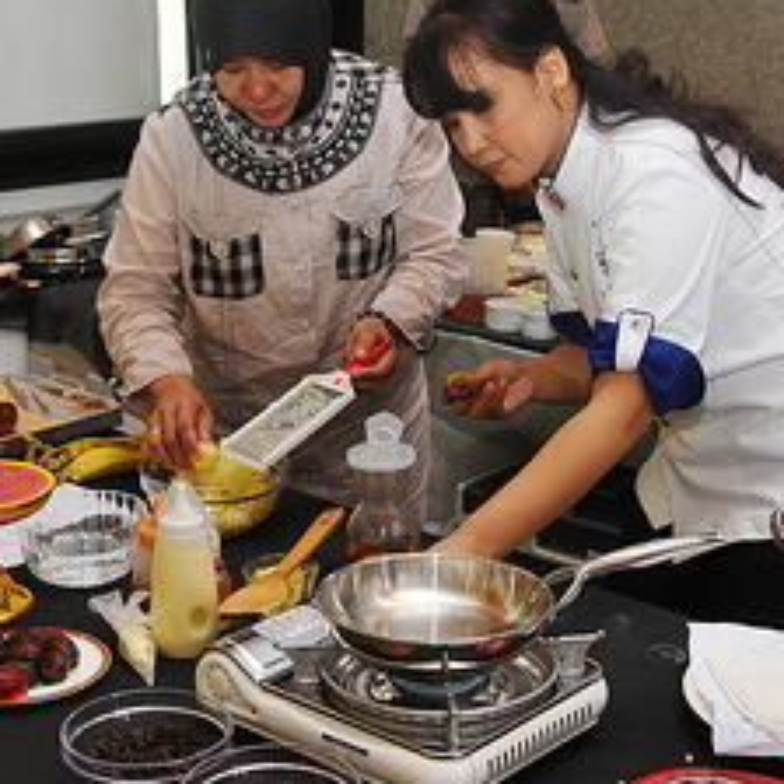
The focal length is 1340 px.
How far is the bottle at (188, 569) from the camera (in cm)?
141.8
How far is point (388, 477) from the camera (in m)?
1.59
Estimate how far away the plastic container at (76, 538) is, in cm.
166.4
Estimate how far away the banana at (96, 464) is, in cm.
194.0
